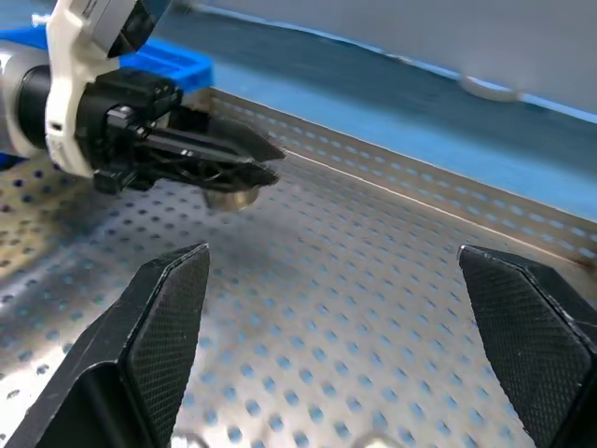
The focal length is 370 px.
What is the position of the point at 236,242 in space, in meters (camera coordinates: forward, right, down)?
(0.272, -0.042, 0.013)

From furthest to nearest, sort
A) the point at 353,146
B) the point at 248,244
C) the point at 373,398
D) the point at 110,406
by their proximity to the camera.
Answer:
the point at 353,146
the point at 248,244
the point at 373,398
the point at 110,406

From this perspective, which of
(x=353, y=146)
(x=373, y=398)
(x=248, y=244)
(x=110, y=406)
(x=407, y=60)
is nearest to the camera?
(x=110, y=406)

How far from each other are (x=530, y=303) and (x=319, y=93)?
47.9 cm

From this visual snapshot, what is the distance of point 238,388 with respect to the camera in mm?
193

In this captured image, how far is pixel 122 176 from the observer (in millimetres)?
185

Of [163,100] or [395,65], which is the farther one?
[395,65]

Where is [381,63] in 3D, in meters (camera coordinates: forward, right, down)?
(0.622, 0.148, -0.275)

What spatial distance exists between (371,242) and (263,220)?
8.5 cm

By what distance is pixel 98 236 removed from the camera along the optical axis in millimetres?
265

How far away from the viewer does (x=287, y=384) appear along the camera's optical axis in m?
0.197

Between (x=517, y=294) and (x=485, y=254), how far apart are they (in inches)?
0.55

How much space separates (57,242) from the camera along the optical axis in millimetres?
257

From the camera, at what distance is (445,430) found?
0.185 m

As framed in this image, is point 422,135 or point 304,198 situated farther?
point 422,135

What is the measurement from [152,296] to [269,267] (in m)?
0.186

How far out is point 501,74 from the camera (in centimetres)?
51.5

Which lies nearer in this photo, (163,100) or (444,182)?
(163,100)

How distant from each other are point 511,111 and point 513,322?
0.530 meters

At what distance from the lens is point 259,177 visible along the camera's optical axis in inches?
7.15

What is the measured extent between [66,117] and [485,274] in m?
0.184

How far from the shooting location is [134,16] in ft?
0.529

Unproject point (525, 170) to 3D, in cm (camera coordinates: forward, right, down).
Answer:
(39.9, 25.3, -6.0)
